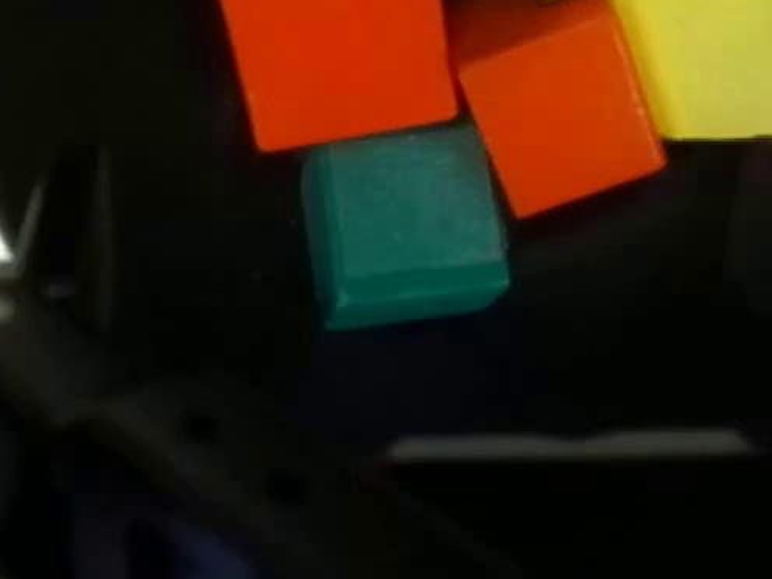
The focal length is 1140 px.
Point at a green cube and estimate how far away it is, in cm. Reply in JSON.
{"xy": [413, 228], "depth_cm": 20.7}
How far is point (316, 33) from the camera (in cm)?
19.7
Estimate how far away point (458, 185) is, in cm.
20.7
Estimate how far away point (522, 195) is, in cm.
20.3
